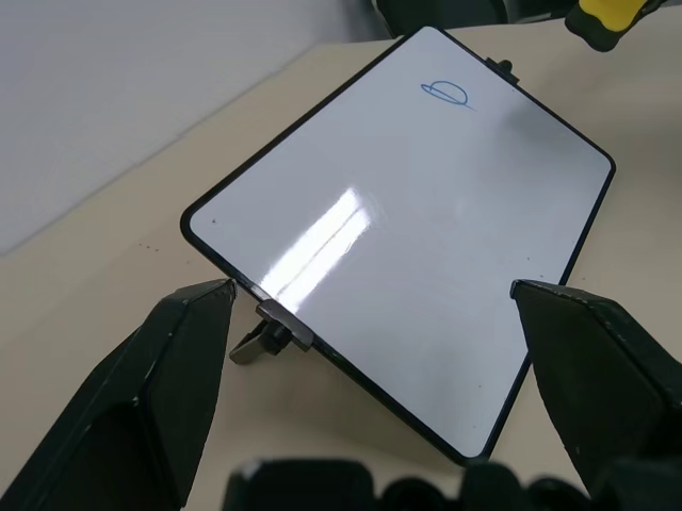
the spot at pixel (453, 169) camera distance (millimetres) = 284
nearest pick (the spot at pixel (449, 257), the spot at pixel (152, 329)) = spot at pixel (152, 329)
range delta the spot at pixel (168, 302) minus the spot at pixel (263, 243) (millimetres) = -143
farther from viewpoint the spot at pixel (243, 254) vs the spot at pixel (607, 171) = spot at pixel (607, 171)
